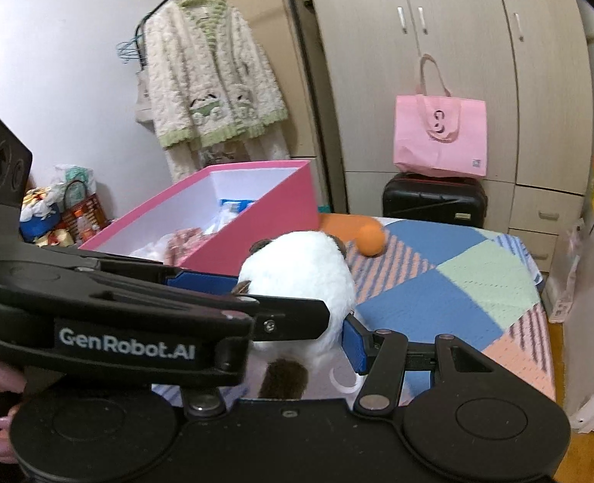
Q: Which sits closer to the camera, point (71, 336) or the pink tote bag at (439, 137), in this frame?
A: Point (71, 336)
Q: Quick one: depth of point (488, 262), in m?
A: 0.304 metres
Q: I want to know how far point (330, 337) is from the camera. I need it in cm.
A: 12.5 centimetres
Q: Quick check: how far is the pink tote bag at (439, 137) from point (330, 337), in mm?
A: 877 millimetres
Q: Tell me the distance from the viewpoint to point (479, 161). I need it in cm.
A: 72.6 centimetres
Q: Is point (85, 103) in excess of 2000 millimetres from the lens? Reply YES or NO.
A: NO
